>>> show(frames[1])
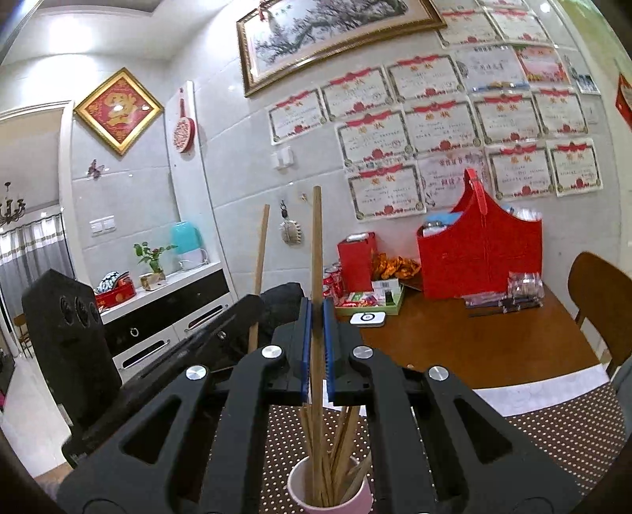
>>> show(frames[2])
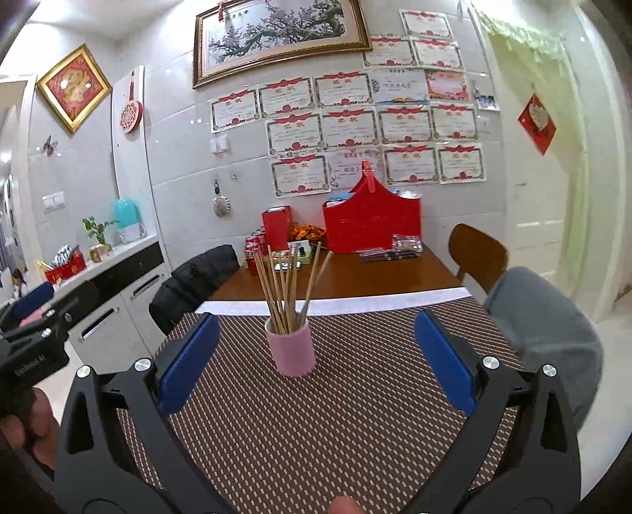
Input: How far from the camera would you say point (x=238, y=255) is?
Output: 1323 mm.
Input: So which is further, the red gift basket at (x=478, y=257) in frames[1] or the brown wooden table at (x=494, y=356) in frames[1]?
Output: The red gift basket.
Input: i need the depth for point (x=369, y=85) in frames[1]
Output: 777 mm.
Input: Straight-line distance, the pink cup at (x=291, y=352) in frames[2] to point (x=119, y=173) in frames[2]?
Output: 1687 mm.
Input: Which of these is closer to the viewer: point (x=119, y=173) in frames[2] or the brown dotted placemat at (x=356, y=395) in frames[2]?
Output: The brown dotted placemat at (x=356, y=395) in frames[2].
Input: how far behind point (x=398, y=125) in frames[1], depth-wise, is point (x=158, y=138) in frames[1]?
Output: 532 mm.
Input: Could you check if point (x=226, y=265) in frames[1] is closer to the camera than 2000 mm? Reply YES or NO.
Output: YES.
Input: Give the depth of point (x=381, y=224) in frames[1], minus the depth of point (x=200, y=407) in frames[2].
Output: 562 mm.
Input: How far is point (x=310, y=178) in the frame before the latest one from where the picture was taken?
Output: 995 mm.
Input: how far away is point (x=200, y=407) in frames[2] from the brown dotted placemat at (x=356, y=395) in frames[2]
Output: 291 mm.
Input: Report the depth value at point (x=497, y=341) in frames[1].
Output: 398 mm.
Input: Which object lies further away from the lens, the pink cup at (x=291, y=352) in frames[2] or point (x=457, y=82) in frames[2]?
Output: Point (x=457, y=82) in frames[2].
